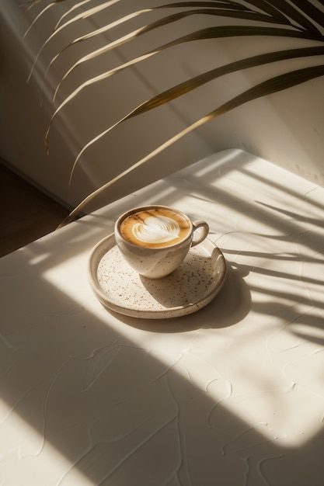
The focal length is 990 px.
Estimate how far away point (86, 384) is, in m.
1.017
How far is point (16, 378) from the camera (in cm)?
102.3
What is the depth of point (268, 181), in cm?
138.6
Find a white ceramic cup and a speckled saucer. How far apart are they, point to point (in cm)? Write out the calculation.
White ceramic cup: pixel (157, 238), depth ~ 111.4 cm
Speckled saucer: pixel (155, 291), depth ~ 113.3 cm
Offset across the image ~ 6.0 cm
Depth offset = 113.3 - 111.4 = 1.9 cm
Straight-line distance = sqrt(offset across the image**2 + depth offset**2) = sqrt(6.0**2 + 1.9**2) = 6.3 cm
